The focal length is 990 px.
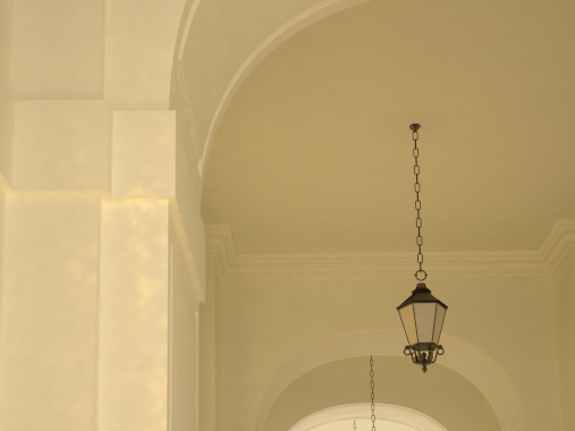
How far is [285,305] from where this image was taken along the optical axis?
13.4 metres

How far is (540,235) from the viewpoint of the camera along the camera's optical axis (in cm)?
1300

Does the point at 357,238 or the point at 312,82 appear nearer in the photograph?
the point at 312,82

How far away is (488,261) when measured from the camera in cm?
1349

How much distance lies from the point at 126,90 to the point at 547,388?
9.45 m

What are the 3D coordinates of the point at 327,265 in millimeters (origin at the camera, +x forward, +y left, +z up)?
(13520, -530, -669)

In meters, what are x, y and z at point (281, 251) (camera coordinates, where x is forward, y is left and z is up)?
(13.41, 0.08, -0.47)

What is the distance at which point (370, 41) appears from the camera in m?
9.08

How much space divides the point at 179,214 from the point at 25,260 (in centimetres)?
76

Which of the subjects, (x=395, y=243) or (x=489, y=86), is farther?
(x=395, y=243)

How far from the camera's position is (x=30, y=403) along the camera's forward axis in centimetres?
420

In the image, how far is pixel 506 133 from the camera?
10555mm

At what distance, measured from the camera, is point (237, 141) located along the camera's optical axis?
35.0 feet

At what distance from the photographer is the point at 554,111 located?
1017 centimetres

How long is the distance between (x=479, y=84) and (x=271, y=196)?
10.1 feet

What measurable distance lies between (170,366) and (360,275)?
360 inches

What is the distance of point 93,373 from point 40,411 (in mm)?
275

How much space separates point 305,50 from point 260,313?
4982 millimetres

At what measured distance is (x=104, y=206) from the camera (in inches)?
184

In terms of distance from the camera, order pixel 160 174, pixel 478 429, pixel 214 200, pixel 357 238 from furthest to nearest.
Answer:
1. pixel 478 429
2. pixel 357 238
3. pixel 214 200
4. pixel 160 174

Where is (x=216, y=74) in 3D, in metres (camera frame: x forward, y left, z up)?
(6.00, 0.40, 0.77)

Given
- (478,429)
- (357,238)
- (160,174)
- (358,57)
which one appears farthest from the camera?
(478,429)

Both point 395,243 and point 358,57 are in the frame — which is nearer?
point 358,57
